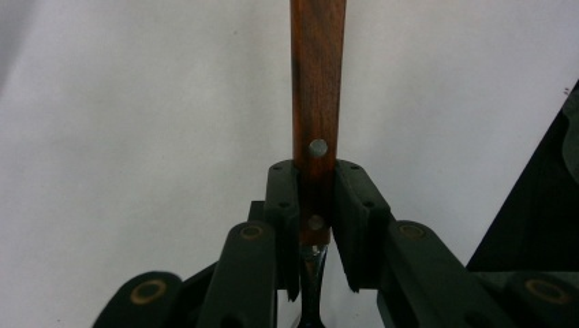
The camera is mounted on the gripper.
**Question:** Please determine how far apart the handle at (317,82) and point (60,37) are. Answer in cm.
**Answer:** 11.4 cm

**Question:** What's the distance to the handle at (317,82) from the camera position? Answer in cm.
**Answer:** 7.7 cm

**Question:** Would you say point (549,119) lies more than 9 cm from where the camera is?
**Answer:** Yes

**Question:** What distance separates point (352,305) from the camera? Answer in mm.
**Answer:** 138 mm

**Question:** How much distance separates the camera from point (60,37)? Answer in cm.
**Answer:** 12.1 cm

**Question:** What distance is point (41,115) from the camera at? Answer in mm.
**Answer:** 123 mm

